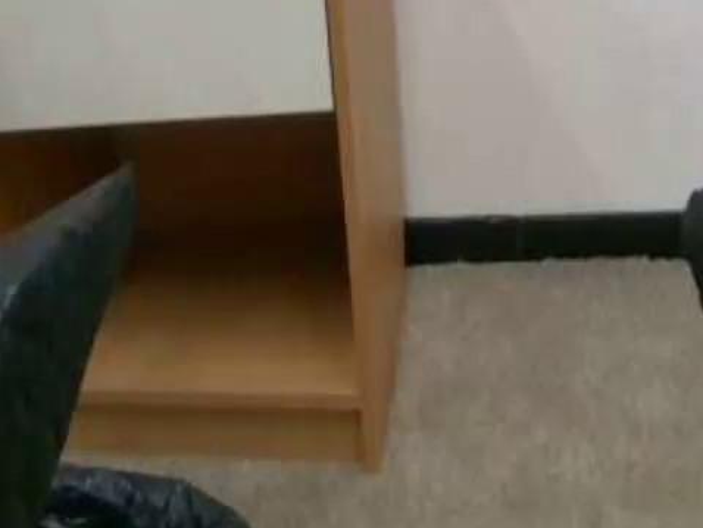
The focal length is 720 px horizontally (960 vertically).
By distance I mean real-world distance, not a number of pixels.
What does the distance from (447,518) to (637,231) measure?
44.1cm

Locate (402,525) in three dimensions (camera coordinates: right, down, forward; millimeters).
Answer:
(46, 177, 663)

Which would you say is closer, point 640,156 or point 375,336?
point 375,336

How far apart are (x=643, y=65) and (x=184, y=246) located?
600 millimetres

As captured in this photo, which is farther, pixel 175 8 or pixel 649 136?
pixel 649 136

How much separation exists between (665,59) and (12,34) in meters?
0.708

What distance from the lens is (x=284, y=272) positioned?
0.864 metres

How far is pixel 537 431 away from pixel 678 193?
351 mm

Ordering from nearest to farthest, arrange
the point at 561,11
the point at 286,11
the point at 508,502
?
the point at 286,11 → the point at 508,502 → the point at 561,11

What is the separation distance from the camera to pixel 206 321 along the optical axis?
807 mm

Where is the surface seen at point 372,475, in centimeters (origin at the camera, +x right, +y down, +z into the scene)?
(2.1, 15.4, 71.4)

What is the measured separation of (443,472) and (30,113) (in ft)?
1.492

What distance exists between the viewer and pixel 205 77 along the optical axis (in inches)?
23.29

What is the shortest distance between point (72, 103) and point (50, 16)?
0.059 metres

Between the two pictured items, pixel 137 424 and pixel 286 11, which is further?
pixel 137 424

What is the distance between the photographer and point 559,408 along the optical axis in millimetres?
753

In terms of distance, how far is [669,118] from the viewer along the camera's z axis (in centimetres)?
87.4

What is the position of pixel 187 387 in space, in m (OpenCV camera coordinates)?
(-0.165, 0.092, 0.728)

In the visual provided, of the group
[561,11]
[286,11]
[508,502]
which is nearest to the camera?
[286,11]

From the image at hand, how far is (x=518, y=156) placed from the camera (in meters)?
0.924

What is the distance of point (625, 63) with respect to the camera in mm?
856

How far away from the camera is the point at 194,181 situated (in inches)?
38.44

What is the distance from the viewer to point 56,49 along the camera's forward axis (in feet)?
1.968
